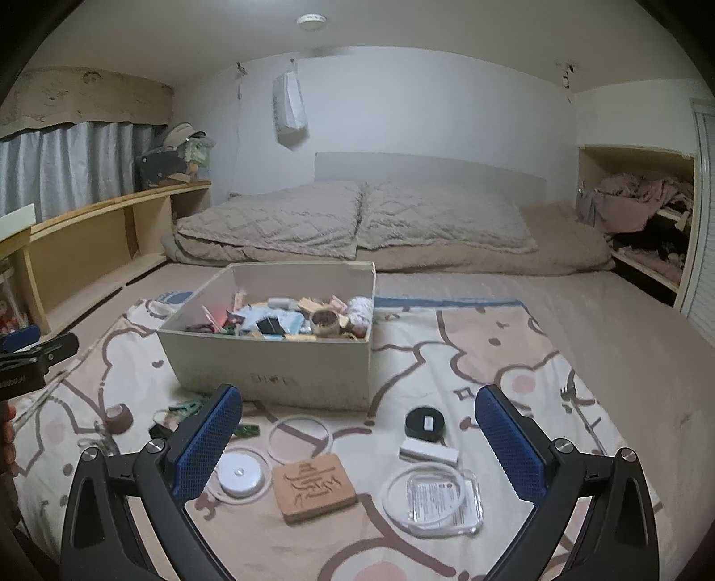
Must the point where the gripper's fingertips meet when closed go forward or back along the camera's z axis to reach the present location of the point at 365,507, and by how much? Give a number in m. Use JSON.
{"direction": "forward", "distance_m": 0.086}

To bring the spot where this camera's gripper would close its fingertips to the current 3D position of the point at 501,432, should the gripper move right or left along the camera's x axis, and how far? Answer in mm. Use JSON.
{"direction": "right", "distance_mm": 48}

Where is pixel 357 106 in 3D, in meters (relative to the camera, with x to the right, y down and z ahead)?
(-0.013, -0.894, 0.990)

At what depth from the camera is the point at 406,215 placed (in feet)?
2.940

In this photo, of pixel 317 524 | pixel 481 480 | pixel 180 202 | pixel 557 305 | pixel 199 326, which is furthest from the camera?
pixel 180 202

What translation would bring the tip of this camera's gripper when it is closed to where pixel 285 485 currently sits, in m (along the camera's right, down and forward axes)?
(-0.074, 0.138, 0.093)

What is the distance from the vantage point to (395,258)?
874 millimetres

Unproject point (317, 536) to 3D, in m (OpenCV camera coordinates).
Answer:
(-0.039, 0.207, 0.183)

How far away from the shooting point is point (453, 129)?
3.329 feet

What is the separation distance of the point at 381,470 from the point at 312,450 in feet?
0.269

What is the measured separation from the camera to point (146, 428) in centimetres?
26.7

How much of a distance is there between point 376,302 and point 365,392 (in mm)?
337

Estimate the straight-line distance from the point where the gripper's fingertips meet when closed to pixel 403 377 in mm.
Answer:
285

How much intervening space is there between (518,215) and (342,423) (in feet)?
3.399

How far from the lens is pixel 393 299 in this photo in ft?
2.186

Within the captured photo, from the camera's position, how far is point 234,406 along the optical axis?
0.315 feet

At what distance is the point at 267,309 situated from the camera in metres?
0.441

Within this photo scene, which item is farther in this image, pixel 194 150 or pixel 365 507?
pixel 194 150

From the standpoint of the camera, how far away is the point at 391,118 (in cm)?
101.1

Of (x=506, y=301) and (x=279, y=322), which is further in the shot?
(x=506, y=301)

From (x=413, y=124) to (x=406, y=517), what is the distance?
1314 mm

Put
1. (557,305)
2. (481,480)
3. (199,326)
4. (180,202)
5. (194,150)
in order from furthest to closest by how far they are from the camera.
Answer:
(180,202), (194,150), (557,305), (199,326), (481,480)

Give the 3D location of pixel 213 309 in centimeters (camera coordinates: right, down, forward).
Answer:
(-27.7, 0.5, 46.9)

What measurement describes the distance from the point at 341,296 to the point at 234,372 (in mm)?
275

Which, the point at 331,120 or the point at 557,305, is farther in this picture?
the point at 331,120

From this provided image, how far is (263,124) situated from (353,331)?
1.162m

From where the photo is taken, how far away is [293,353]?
0.303 m
